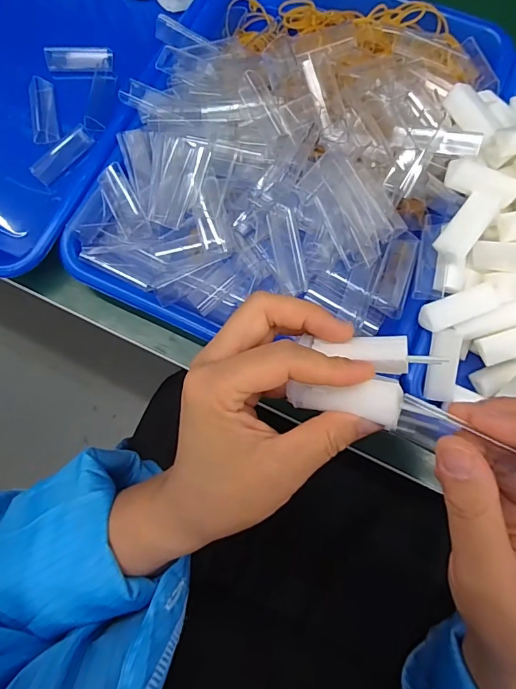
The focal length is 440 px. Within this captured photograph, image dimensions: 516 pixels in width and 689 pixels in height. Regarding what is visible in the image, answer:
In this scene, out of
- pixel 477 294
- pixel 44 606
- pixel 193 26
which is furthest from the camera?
pixel 193 26

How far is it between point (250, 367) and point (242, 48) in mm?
255

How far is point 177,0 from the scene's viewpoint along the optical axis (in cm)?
33.9

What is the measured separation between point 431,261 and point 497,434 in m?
0.14

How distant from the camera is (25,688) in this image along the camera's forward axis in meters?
0.21

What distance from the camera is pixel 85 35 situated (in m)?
0.42

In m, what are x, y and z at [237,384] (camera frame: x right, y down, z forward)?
(-0.010, 0.015, 0.198)

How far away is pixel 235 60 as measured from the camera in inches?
11.45

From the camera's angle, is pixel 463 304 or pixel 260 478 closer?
pixel 260 478

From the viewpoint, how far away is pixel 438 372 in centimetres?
29.3

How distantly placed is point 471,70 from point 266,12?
18.1cm

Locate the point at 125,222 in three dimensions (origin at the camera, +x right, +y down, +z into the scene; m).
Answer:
(-0.094, -0.088, 0.291)

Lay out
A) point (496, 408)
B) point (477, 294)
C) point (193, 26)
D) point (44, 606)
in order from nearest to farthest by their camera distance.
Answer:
point (496, 408) → point (44, 606) → point (477, 294) → point (193, 26)

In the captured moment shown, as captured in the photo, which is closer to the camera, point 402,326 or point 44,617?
point 44,617

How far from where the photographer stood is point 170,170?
28.2 centimetres

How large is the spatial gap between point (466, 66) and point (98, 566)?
425 millimetres

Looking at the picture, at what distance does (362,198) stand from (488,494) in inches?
7.45

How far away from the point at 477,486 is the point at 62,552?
0.21 meters

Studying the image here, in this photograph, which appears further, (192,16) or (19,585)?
(192,16)

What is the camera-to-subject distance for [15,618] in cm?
25.7

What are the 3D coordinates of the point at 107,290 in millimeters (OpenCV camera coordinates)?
(-103, -39, 289)

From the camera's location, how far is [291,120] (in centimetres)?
27.7

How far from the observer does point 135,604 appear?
250mm
